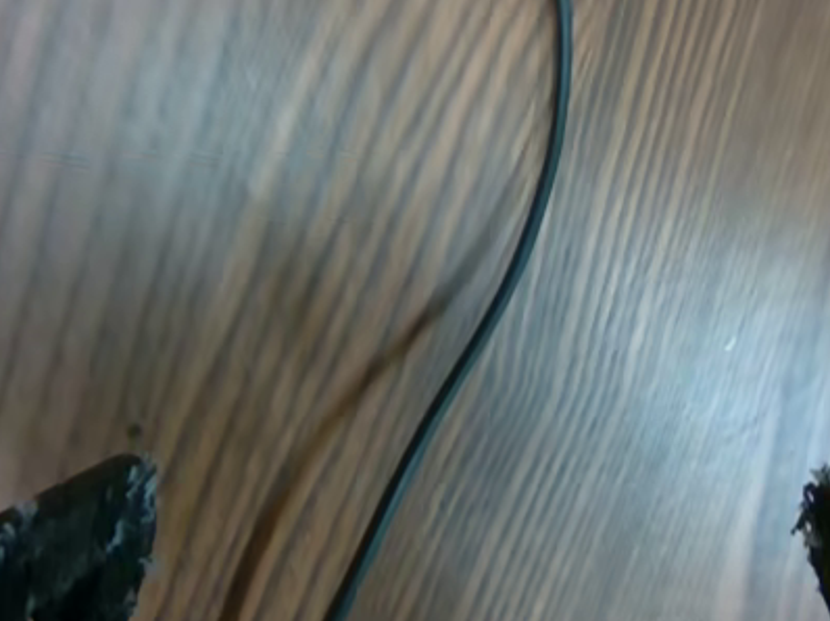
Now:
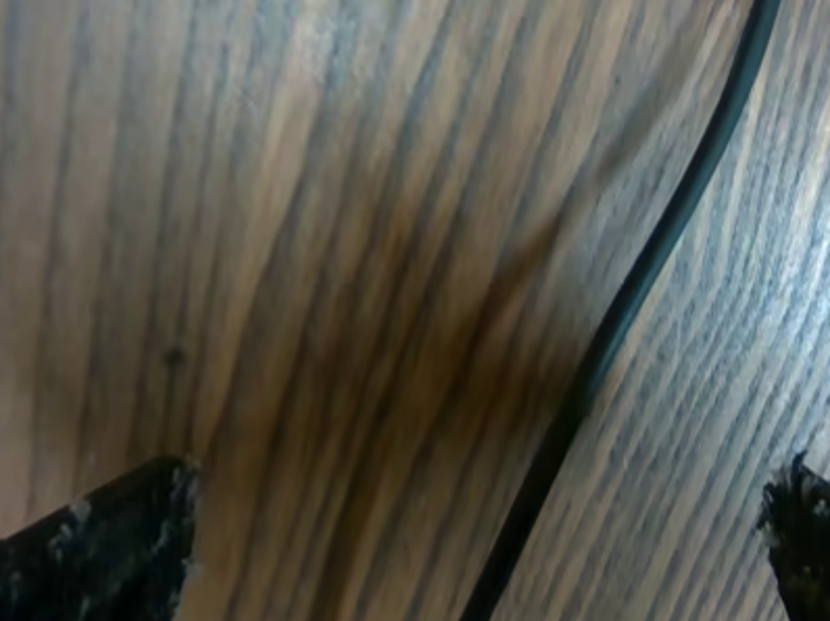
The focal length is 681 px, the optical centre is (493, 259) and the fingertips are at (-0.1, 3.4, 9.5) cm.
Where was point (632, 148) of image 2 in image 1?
[455, 298]
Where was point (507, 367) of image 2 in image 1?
[370, 442]
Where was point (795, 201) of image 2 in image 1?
[562, 334]
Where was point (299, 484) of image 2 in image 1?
[217, 526]
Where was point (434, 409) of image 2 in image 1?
[319, 470]
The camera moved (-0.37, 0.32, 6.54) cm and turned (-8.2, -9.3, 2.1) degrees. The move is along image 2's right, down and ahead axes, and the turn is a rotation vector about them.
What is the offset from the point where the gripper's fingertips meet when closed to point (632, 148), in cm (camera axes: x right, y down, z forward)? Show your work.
Same point in image 1: (455, 298)
Lens distortion: small
Without the rotation = (455, 298) rotated by (8.2, 9.3, -2.1) degrees = (566, 199)
Disparity in x = 566 - 632 = -66 px
Pixels from centre = 566 - 493 = 73 px
Depth = (focal length · move right - pixels from centre · move ahead) / disparity = (681 · (-0.37) - 73 · 6.54) / (-66) = (-251.97 - 477.42) / (-66) = -729.39 / (-66) = 11.1 cm
Right of the camera = (x - centre x) · depth / focal length = (632 - 493) · 11.1 / 681 = 2.3 cm
Down from the camera = (y - centre y) · depth / focal length = (148 - 259) · 11.1 / 681 = -1.8 cm
Offset = (right, down, depth) - fingertips = (2.3, -1.8, 11.1) - (-0.1, 3.4, 9.5) = (2.4, -5.2, 1.6) cm
Is that point where the fingertips would close? no
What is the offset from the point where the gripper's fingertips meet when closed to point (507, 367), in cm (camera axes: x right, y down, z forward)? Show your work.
Same point in image 1: (370, 442)
Lens distortion: small
Without the rotation = (370, 442) rotated by (8.2, 9.3, -2.1) degrees = (489, 341)
Disparity in y = 341 - 367 = -26 px
Pixels from centre = 341 - 259 = 82 px
Depth = (focal length · move down - pixels from centre · move ahead) / disparity = (681 · 0.32 - 82 · 6.54) / (-26) = (217.92 - 536.28) / (-26) = -318.36 / (-26) = 12.2 cm
Right of the camera = (x - centre x) · depth / focal length = (507 - 493) · 12.2 / 681 = 0.3 cm
Down from the camera = (y - centre y) · depth / focal length = (367 - 259) · 12.2 / 681 = 1.9 cm
Offset = (right, down, depth) - fingertips = (0.3, 1.9, 12.2) - (-0.1, 3.4, 9.5) = (0.4, -1.5, 2.7) cm
Is that point where the fingertips would close? no
